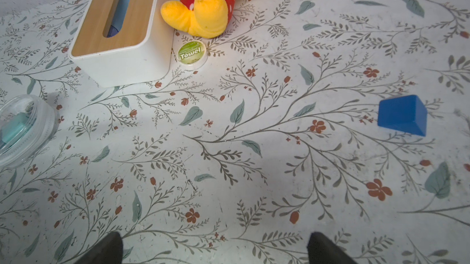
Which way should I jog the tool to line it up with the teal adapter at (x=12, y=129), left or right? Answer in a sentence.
Measured against the claw, the teal adapter at (x=12, y=129) lies left.
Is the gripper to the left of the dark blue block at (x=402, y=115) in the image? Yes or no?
yes
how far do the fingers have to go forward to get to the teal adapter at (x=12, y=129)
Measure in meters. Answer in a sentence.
The forward offset of the teal adapter at (x=12, y=129) from the gripper's fingertips along the gripper's pointing direction is 0.175 meters.
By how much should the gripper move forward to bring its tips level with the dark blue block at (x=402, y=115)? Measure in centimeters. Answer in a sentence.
The approach depth from the fingertips to the dark blue block at (x=402, y=115) is about 11.5 centimeters.
